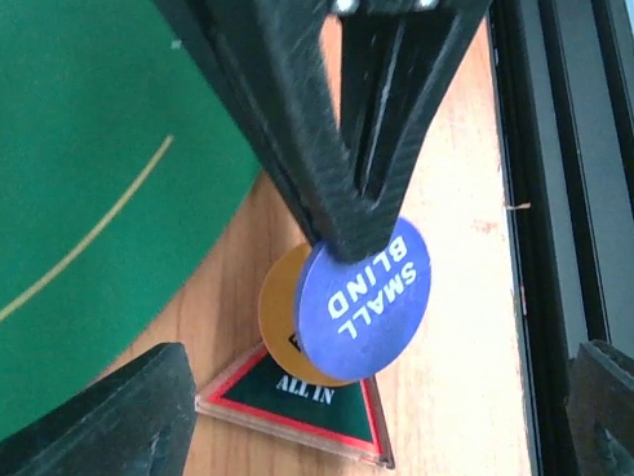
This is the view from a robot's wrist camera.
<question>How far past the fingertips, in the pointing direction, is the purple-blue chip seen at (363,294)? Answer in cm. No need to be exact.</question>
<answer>About 4 centimeters.</answer>
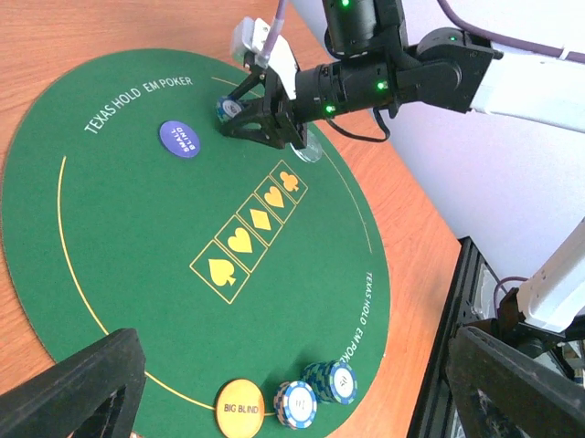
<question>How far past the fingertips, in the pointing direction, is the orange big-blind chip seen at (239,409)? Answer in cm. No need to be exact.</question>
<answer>About 14 centimeters.</answer>
